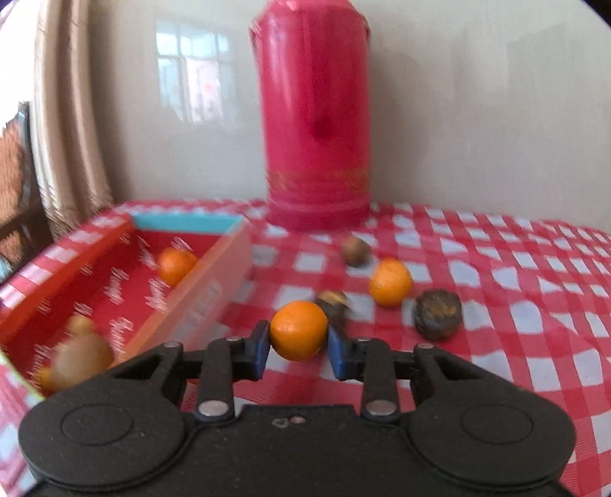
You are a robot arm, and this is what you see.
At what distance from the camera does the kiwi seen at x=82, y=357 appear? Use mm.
142 mm

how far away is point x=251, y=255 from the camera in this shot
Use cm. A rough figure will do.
29 cm

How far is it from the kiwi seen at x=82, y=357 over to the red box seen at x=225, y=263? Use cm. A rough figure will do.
14 cm

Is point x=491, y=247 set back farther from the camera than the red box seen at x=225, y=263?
yes

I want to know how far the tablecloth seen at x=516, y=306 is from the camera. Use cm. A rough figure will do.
21 cm

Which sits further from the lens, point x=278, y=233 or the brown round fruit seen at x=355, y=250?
point x=278, y=233

